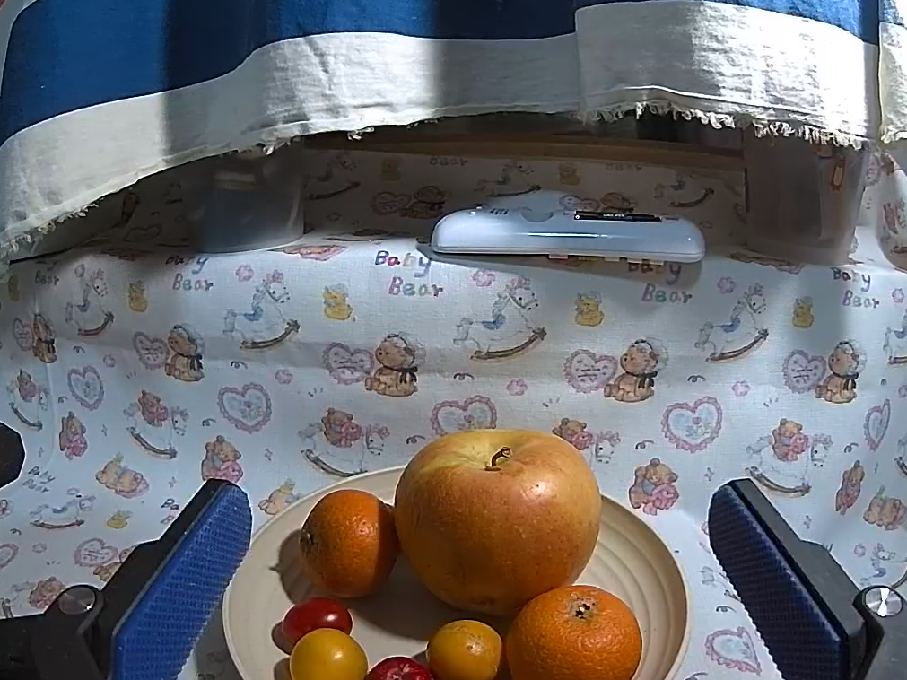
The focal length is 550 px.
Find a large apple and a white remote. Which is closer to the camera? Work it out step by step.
Large apple: pixel (498, 518), depth ≈ 19.1 cm
White remote: pixel (566, 236), depth ≈ 27.1 cm
Depths: 19.1 < 27.1
Answer: large apple
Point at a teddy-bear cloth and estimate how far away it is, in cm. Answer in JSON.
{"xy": [391, 364], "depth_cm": 29.9}
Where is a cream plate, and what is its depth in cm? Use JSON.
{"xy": [649, 569], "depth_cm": 23.2}
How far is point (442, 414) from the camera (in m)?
0.308
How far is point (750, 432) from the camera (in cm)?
29.1
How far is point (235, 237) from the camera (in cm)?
30.1
